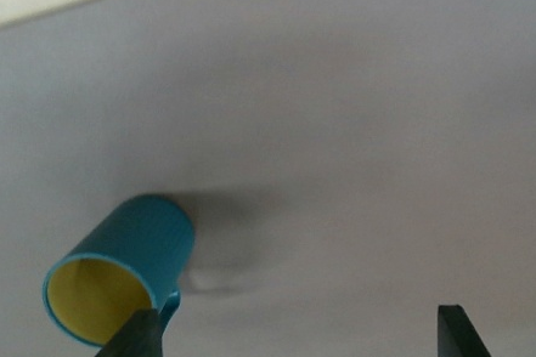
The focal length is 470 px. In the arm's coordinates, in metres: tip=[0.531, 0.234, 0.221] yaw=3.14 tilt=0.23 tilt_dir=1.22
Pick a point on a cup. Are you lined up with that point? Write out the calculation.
Cup: pixel (116, 282)
Spot straight below the gripper: (336, 128)
Error right in the image ≈ -0.180 m
Error up in the image ≈ -0.121 m
Image right, in the arm's axes = (cos(yaw), sin(yaw)) = (cos(3.14), sin(3.14)) = (-1.000, 0.002)
Image up, in the arm's axes = (-sin(yaw), cos(yaw)) = (-0.002, -1.000)
Move = error right × image right + error up × image up = -0.180 × (-1.000, 0.002) + (-0.121) × (-0.002, -1.000) = (0.180, 0.121) m
Target = tip + move = (0.531, 0.234) + (0.180, 0.121) = (0.711, 0.355) m
Length of the move = √(0.180² + 0.121²) = 0.217 m
Lined up (within 0.02 m)? 0.217 ≥ 0.02, so no
